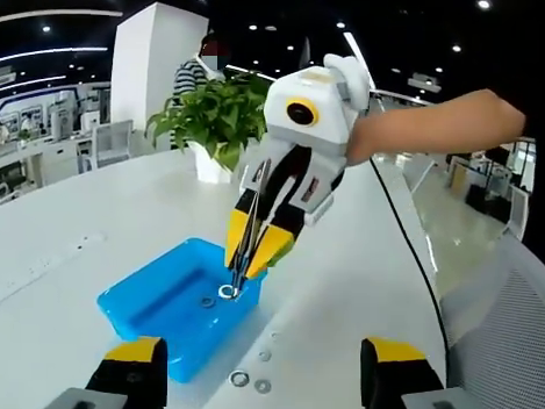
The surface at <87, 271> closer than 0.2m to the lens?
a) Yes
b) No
b
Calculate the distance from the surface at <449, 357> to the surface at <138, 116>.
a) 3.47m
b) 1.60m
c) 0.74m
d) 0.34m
a
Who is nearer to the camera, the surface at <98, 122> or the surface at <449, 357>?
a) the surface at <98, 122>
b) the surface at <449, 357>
b
